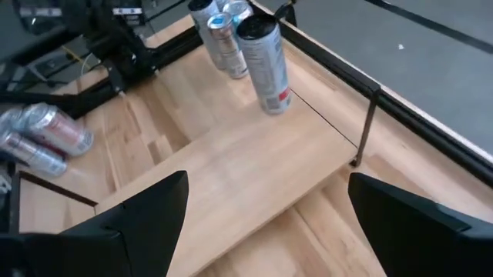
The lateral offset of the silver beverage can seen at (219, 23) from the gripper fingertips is 71 mm to the left.
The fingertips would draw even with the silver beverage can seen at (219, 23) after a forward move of 429 mm.
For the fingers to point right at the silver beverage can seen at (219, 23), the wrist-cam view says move up.
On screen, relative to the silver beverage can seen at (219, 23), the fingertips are lower.
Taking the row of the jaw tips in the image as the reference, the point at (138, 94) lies above it.
